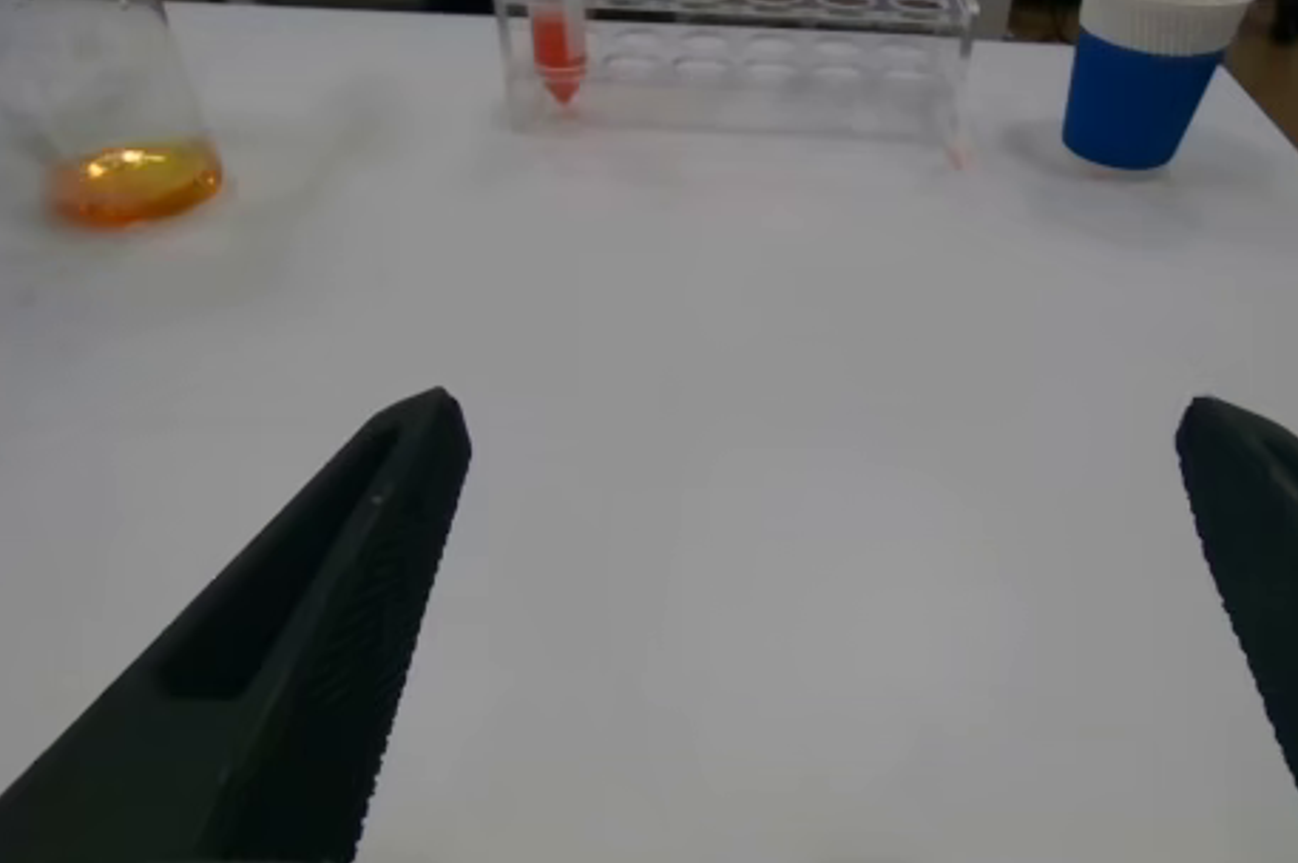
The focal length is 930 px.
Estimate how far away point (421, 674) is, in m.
0.26
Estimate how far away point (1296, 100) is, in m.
2.39
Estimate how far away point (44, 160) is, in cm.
39.4
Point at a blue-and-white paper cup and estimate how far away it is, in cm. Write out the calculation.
Position in the image: (1154, 38)
Opposite edges: (1077, 52), (1212, 71)
Size in the image = sqrt((1212 - 1077)^2 + (71 - 52)^2) = 136 px
Physical size ≈ 6.3 cm
Distance from the camera = focal length * physical size / size in the image = 930 * 6.3 / 136 = 43.1 cm
